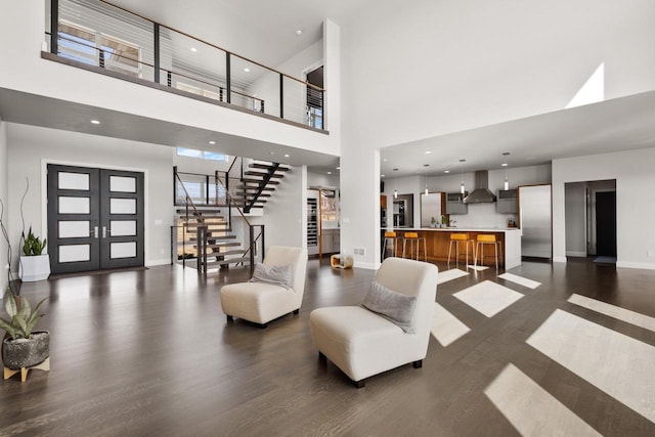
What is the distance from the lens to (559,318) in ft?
12.4

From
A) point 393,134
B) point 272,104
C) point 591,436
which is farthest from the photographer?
point 272,104

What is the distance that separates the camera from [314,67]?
9.29 metres

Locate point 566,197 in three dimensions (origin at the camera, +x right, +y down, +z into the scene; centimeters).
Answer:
(789, -71, 1023)

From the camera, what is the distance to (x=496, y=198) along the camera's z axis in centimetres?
1045

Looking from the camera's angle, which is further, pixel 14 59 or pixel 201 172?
pixel 201 172

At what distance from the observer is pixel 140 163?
27.3 feet

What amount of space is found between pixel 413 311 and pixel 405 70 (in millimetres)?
5982

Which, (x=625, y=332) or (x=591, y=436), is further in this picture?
(x=625, y=332)

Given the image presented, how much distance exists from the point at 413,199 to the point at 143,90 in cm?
961

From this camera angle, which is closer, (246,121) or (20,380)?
(20,380)

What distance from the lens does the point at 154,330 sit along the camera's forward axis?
3.51 meters

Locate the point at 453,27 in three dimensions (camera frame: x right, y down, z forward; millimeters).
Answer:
(2460, -3724, 6031)

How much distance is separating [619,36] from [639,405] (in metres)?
4.96

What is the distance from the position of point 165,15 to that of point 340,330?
9.20 meters

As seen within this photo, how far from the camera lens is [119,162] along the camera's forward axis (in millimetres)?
7984

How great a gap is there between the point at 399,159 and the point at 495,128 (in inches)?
122

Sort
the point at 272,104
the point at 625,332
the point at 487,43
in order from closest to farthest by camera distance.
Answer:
1. the point at 625,332
2. the point at 487,43
3. the point at 272,104

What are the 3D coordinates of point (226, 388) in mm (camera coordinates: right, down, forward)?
(-745, 1255, 2289)

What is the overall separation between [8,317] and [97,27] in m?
7.69

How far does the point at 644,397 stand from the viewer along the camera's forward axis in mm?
2129

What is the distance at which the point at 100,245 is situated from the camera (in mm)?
7754

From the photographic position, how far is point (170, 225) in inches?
345
